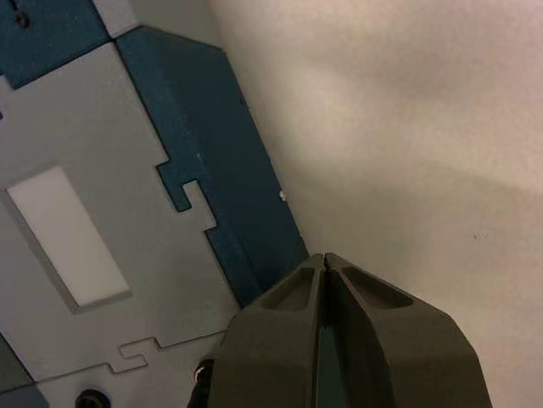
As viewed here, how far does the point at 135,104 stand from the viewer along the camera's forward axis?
0.10 meters

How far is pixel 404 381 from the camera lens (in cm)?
6.7

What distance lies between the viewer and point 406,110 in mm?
161

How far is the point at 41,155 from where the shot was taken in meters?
0.11

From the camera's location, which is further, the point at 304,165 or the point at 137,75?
the point at 304,165

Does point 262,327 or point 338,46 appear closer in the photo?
point 262,327

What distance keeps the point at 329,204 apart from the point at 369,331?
107 millimetres

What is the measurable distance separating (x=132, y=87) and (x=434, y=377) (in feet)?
0.34

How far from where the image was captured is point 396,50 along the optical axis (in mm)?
155

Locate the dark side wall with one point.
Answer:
(217, 162)

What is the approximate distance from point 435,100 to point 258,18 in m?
0.09

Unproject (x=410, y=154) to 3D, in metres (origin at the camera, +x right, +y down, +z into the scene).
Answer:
(0.066, -0.024, 0.166)

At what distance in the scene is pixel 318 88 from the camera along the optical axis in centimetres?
16.7

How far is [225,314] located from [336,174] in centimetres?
9.0

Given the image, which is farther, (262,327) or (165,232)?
(165,232)

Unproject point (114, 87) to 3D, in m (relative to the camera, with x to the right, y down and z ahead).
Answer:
(-0.043, -0.033, 0.104)

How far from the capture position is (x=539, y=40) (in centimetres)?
14.2

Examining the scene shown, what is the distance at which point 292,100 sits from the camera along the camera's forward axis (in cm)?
17.1
